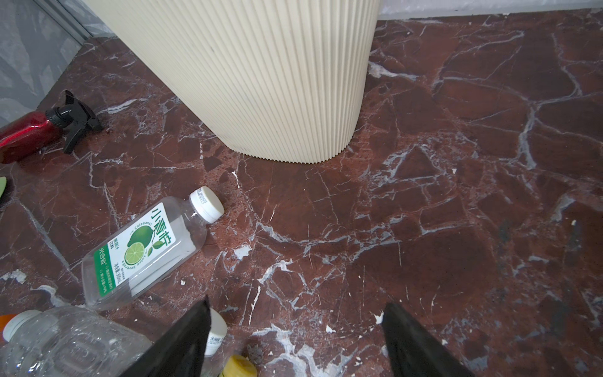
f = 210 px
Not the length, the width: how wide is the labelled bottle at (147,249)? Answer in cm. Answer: roughly 7.1 centimetres
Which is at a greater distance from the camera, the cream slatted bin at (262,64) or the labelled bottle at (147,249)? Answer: The labelled bottle, by depth.
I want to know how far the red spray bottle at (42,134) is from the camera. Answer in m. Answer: The red spray bottle at (42,134) sits about 0.370 metres away.
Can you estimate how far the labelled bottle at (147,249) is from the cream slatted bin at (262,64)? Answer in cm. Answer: Roughly 21.1 centimetres in a straight line.
